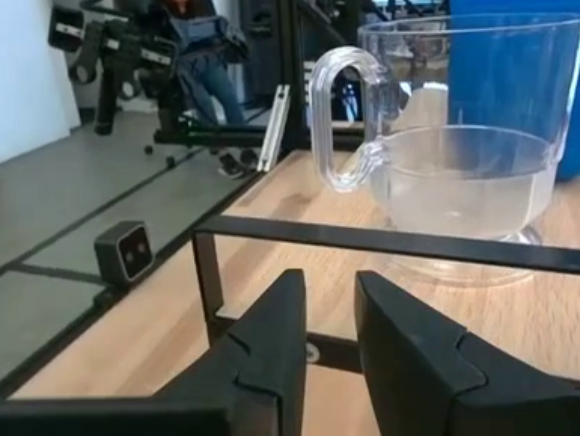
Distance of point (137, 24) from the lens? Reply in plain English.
It's 30.3 in away.

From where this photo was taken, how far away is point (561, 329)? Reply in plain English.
Somewhere near 5.7 in.

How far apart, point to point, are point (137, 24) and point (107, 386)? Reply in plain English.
That's roughly 24.1 in.

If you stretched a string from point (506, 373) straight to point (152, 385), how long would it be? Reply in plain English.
It's about 12.5 in.

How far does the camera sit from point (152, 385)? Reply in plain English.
13.4 in, roughly.

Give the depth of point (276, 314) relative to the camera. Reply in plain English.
Depth: 3.2 in.

